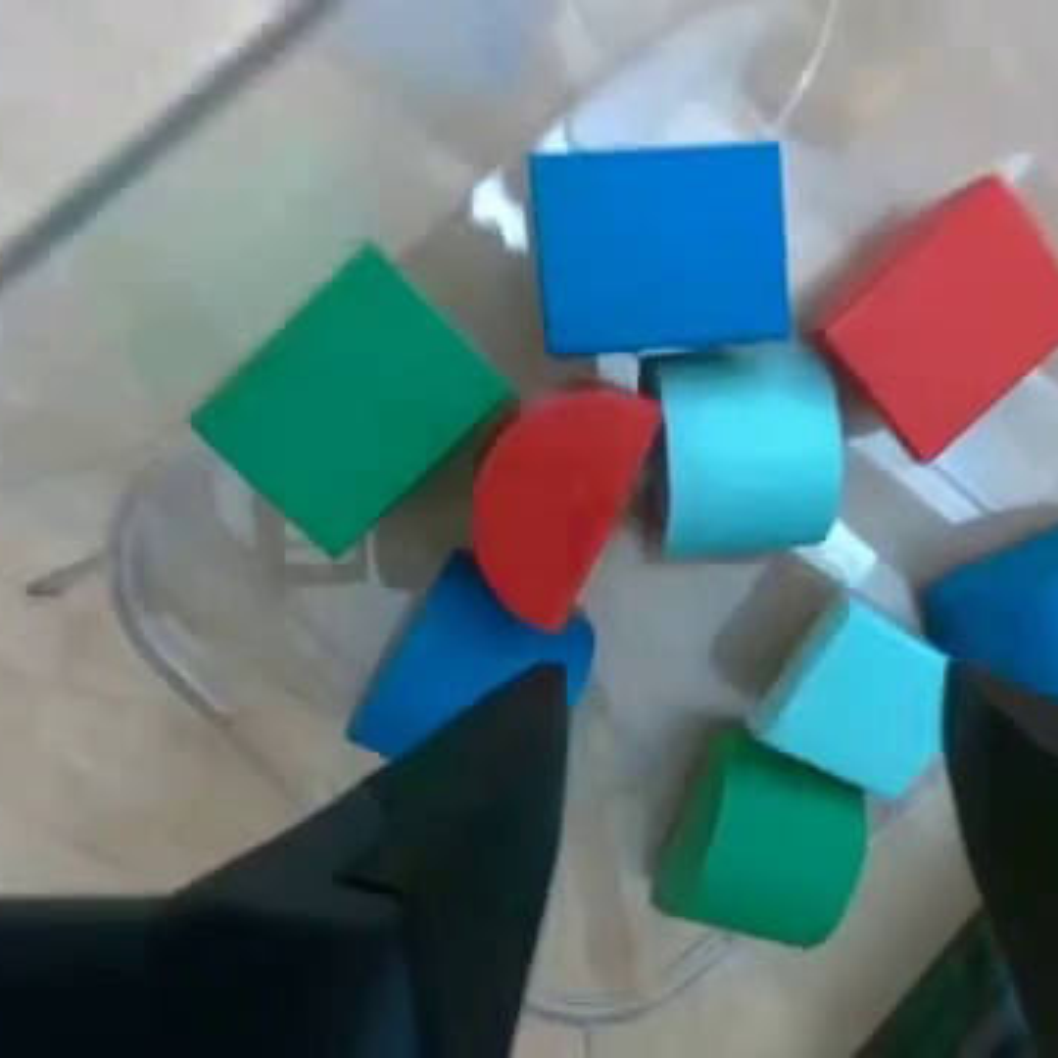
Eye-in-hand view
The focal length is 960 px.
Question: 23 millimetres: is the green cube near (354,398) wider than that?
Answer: yes

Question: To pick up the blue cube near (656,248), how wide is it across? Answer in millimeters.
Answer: 39

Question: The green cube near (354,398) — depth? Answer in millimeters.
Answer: 143

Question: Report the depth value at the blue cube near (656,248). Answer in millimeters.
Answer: 144

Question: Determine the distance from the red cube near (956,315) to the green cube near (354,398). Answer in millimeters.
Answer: 96

